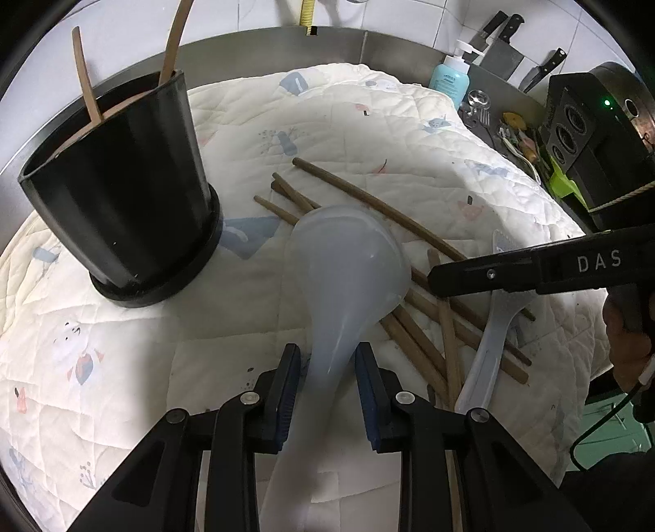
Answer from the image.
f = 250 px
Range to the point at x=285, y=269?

It's 152 millimeters away.

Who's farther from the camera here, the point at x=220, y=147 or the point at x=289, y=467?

The point at x=220, y=147 is farther.

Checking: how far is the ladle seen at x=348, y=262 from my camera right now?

131 millimeters, roughly.

